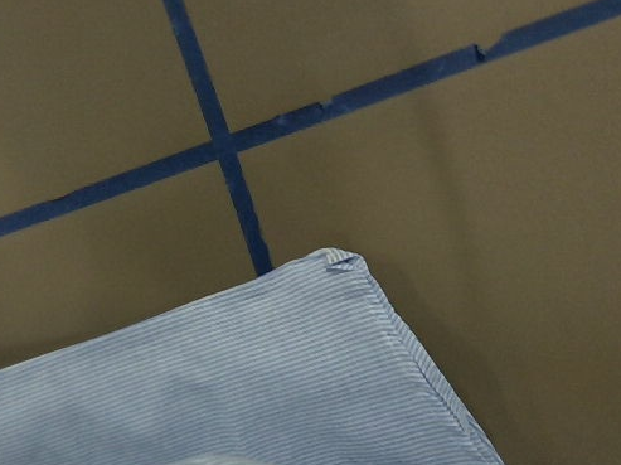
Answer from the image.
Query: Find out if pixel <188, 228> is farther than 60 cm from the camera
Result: No.
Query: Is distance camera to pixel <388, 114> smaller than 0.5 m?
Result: Yes.
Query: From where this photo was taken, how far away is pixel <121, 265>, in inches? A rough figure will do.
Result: Roughly 12 in.
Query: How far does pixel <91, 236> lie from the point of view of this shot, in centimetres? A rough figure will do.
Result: The depth is 30 cm.
